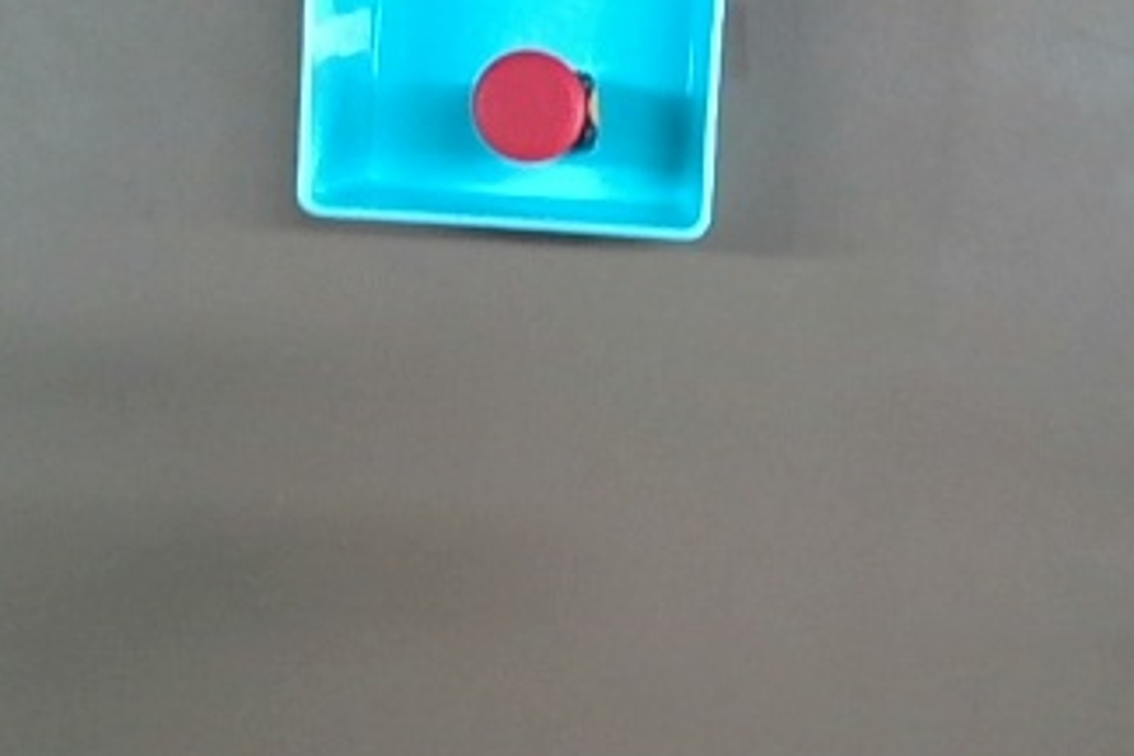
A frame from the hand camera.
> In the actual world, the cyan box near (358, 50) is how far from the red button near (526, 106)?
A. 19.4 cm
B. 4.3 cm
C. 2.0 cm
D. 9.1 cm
D. 9.1 cm
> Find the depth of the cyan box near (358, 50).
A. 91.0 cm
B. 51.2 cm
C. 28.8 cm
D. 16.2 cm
B. 51.2 cm
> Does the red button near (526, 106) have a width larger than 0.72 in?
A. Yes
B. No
A. Yes
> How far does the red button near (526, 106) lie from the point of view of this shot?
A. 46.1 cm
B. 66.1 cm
A. 46.1 cm
